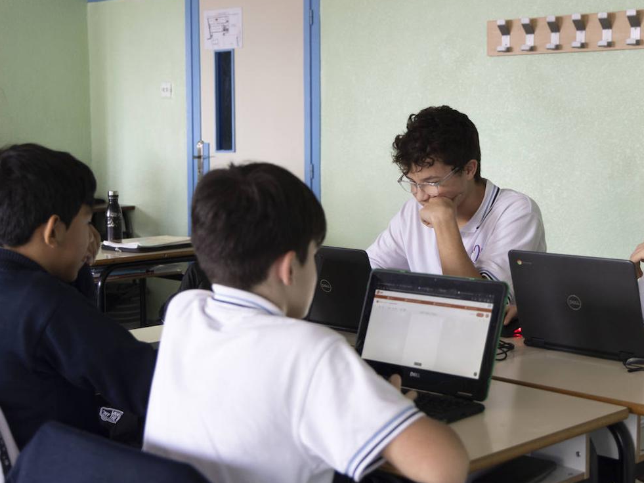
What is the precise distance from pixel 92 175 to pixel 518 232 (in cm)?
130

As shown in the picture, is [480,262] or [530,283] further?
[480,262]

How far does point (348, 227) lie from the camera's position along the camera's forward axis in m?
4.99

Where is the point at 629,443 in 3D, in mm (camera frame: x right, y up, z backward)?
(593, -390, -1702)

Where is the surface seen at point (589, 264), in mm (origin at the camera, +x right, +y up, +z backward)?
(606, -53, -2005)

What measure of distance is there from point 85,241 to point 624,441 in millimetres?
1127

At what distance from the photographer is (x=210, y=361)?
4.24 feet

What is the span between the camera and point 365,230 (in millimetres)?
4909

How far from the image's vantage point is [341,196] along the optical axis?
16.4ft

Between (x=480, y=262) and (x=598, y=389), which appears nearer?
(x=598, y=389)

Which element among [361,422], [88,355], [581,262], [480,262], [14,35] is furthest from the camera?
[14,35]

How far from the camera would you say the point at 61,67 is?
6167 millimetres

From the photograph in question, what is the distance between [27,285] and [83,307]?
11 centimetres

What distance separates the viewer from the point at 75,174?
5.76ft

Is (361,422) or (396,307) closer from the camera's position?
(361,422)

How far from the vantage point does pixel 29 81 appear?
5983 mm

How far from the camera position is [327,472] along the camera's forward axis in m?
1.31

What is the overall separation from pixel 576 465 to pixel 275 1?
4.03 meters

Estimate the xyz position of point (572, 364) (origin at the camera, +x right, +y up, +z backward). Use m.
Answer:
(0.58, -0.29, -2.06)

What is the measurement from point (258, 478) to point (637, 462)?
2.85ft

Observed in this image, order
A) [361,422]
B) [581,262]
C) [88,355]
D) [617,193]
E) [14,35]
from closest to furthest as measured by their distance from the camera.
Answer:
[361,422] < [88,355] < [581,262] < [617,193] < [14,35]

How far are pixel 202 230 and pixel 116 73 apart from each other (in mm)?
5086

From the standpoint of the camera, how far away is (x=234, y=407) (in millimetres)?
1255
